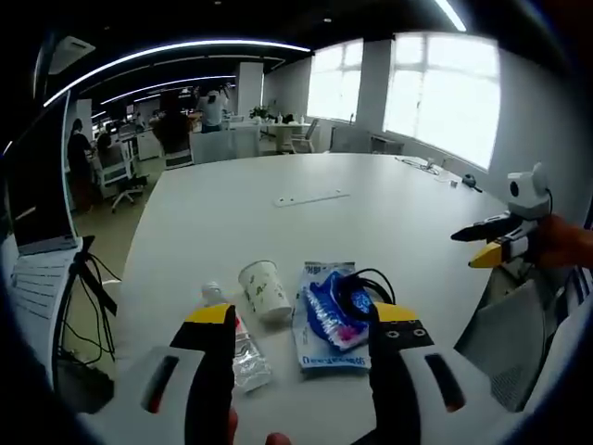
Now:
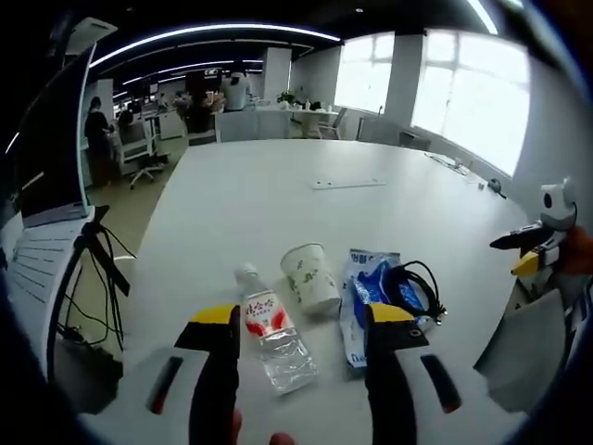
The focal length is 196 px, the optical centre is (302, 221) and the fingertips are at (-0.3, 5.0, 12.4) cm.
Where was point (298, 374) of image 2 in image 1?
[253, 374]
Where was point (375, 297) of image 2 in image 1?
[327, 305]
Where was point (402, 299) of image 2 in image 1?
[353, 306]
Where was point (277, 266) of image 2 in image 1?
[237, 281]
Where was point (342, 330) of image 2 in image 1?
[294, 336]
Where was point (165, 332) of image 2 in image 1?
[151, 343]
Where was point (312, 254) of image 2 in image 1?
[263, 270]
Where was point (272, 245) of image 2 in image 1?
[236, 260]
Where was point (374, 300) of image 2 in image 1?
[326, 308]
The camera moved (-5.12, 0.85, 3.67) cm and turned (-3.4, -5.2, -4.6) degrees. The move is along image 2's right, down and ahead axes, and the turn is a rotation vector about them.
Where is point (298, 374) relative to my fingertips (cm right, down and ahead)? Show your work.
Same point in image 1: (253, 374)
Lens distortion: too large to triangulate
Depth ≈ 17.7 cm
Right of the camera ≈ -0.5 cm
Down from the camera ≈ 17.8 cm
Offset = (right, down, depth) - fingertips = (-0.5, 17.8, 17.7) - (-0.3, 5.0, 12.4) = (-0.2, 12.8, 5.3) cm
Between the fingers? no
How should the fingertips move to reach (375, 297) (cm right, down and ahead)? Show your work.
Same point in image 1: (327, 305)
Lens distortion: too large to triangulate
Depth ≈ 25.3 cm
Right of the camera ≈ 10.5 cm
Down from the camera ≈ 10.9 cm
Offset = (right, down, depth) - fingertips = (10.5, 10.9, 25.3) - (-0.3, 5.0, 12.4) = (10.8, 5.9, 12.9) cm
Between the fingers? no
